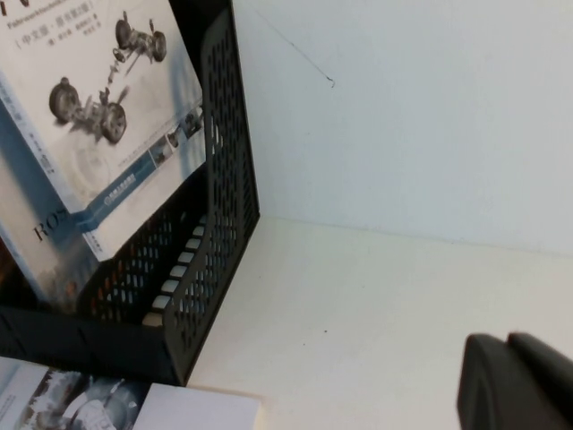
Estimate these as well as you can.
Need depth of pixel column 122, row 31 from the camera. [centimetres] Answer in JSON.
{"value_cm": 44.4}
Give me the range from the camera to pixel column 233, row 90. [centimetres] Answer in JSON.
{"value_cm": 54.2}
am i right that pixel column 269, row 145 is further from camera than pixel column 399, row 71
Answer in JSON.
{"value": true}
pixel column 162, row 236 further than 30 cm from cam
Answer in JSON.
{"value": true}
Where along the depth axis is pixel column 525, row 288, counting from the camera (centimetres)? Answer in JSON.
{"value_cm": 58.3}
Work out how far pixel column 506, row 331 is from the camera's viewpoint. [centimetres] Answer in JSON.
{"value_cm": 54.5}
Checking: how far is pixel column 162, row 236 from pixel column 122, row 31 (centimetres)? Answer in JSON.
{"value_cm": 24.3}
